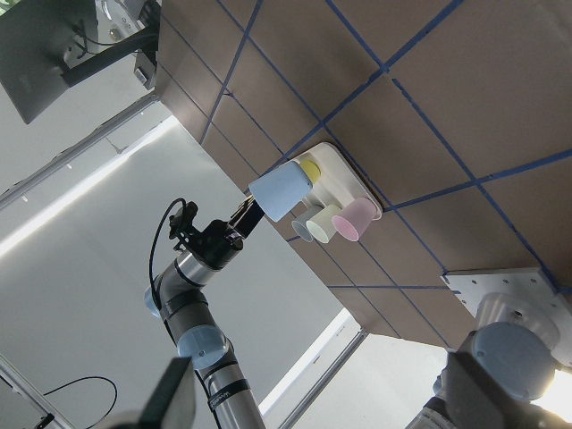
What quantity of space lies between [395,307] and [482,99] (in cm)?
82.8

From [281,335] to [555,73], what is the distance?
2.26 m

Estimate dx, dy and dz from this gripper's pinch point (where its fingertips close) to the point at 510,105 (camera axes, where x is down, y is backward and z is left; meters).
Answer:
(-0.201, -0.384, -0.281)

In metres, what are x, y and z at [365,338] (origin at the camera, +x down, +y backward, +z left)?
(0.508, -1.708, -0.317)

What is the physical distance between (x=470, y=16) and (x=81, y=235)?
2.34m

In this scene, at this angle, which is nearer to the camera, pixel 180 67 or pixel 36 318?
pixel 180 67

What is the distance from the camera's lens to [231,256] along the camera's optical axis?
771mm

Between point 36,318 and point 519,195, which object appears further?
point 36,318

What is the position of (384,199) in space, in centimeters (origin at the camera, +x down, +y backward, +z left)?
(-3.2, -90.8, -21.1)

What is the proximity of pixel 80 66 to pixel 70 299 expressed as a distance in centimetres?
152.7

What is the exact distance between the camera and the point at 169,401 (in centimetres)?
11.7

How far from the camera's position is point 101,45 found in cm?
127.7

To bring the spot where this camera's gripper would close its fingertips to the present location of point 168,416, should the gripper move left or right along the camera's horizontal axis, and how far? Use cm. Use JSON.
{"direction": "left", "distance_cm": 4.5}

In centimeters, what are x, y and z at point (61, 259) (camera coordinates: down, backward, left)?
(24.9, -229.2, 125.1)

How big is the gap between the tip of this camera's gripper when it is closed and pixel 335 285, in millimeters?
1378

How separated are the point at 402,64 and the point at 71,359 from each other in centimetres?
231.2

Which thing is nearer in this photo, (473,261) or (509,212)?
(509,212)

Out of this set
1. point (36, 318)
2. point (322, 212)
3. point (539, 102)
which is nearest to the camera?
point (539, 102)

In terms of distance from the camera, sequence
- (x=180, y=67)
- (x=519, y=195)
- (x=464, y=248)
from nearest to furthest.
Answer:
1. (x=519, y=195)
2. (x=464, y=248)
3. (x=180, y=67)

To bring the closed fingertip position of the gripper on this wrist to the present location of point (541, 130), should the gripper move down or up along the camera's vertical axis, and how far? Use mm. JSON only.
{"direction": "up", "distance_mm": 167}

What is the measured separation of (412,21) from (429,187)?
0.31 meters

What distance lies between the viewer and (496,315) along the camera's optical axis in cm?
80.0

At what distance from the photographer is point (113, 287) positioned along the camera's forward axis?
2.35 metres

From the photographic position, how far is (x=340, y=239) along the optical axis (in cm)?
121.9

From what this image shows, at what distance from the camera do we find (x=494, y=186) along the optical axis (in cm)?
65.9

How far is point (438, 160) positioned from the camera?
2.327ft

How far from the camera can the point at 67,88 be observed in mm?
1295
